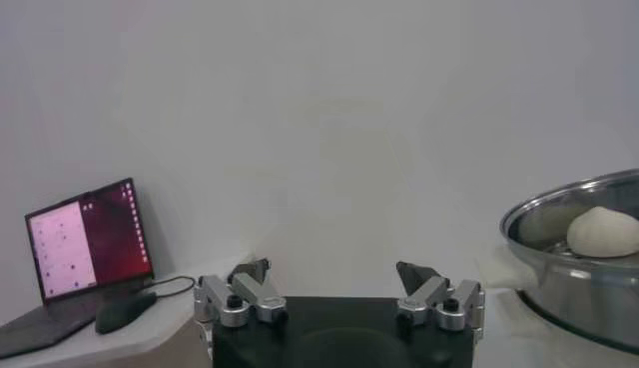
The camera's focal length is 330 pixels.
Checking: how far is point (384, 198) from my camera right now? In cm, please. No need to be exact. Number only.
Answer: 70
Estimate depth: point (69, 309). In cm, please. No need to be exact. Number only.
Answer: 73
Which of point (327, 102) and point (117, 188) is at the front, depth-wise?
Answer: point (327, 102)
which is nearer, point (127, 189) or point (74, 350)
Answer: point (74, 350)
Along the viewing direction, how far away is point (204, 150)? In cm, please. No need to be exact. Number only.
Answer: 77
